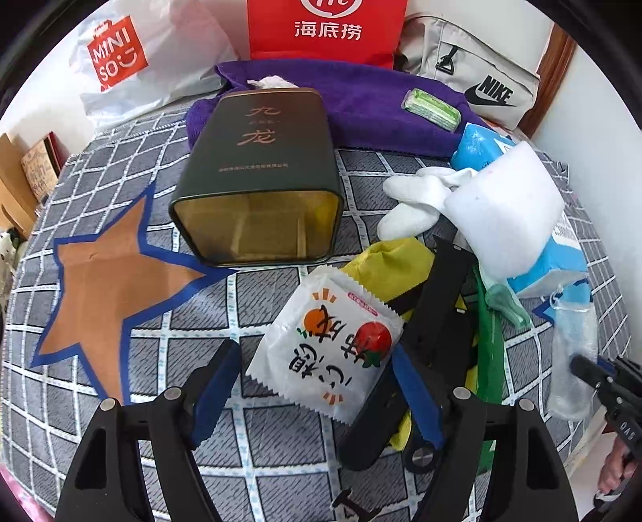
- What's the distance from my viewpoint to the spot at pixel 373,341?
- Maybe 4.3 inches.
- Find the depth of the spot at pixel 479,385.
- Approximately 3.9 inches.
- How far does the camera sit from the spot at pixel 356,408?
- About 4.2 inches from the camera.
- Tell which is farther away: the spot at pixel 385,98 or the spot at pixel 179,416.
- The spot at pixel 385,98, it's more distant.
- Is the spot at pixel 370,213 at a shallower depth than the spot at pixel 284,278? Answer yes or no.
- No
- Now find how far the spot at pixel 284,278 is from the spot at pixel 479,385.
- approx 4.9 inches
